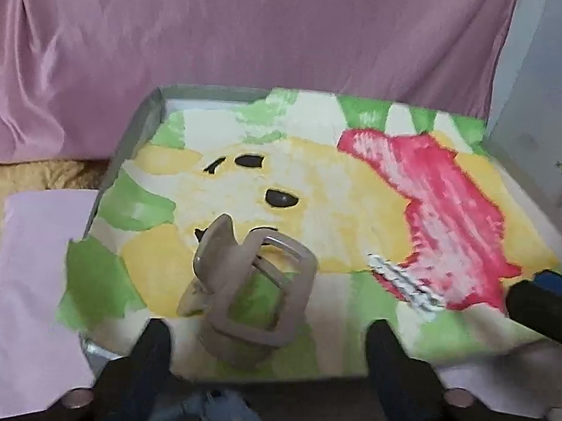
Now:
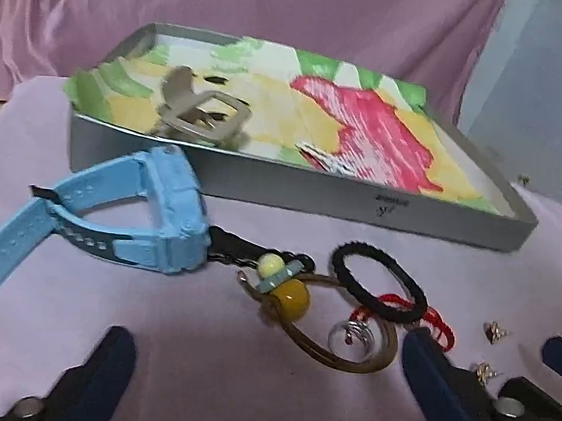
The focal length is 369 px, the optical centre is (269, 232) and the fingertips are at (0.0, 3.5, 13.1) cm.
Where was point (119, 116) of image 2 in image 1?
[141, 280]
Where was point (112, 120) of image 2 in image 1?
[136, 310]
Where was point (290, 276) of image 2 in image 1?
out of view
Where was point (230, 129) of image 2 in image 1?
[299, 319]
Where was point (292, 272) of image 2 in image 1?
out of view
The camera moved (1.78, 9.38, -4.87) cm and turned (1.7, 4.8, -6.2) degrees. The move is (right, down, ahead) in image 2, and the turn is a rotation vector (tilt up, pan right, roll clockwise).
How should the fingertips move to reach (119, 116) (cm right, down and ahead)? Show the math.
In image 1: (141, 280)
Lens distortion: too large to triangulate
Depth: about 21.3 cm
Right of the camera: about -9.6 cm
Down from the camera: about -7.4 cm
Offset = (right, down, depth) - fingertips = (-9.6, -7.4, 21.3) - (0.0, 3.5, 13.1) = (-9.6, -10.9, 8.2) cm
Would closing now pinch that exact spot? no
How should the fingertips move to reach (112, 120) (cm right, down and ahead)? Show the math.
In image 1: (136, 310)
Lens distortion: too large to triangulate
Depth: about 20.3 cm
Right of the camera: about -9.6 cm
Down from the camera: about -6.8 cm
Offset = (right, down, depth) - fingertips = (-9.6, -6.8, 20.3) - (0.0, 3.5, 13.1) = (-9.6, -10.3, 7.2) cm
Would closing now pinch that exact spot? no
